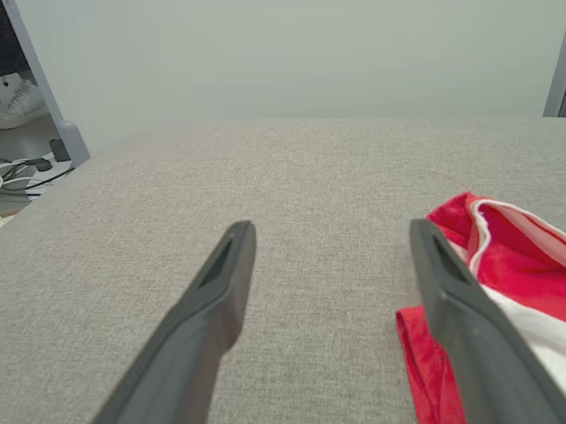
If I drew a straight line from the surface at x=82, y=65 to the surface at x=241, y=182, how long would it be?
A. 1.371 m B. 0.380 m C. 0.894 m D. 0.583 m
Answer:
D.
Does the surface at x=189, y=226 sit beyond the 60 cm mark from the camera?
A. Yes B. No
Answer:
B.
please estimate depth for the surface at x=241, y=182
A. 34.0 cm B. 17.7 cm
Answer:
A.
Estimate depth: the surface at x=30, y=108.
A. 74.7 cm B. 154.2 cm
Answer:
B.
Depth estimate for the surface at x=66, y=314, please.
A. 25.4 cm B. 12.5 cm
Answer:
A.
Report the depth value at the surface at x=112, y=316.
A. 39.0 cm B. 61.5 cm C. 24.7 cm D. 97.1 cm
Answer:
C.
